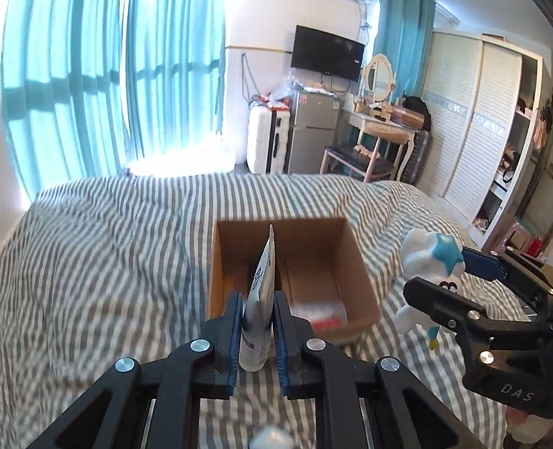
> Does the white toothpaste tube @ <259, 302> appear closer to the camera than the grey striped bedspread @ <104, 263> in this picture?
yes
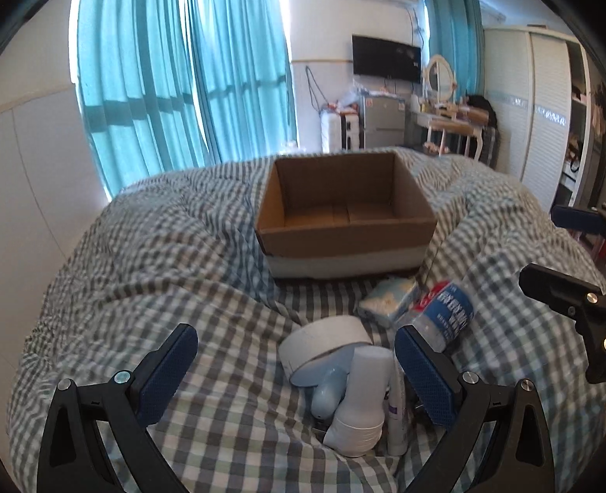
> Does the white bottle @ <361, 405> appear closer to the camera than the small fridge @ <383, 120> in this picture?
yes
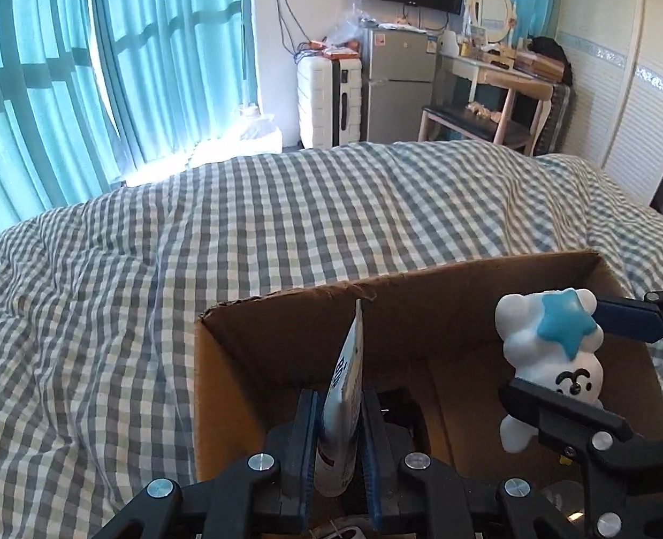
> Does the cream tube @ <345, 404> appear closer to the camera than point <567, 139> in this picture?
yes
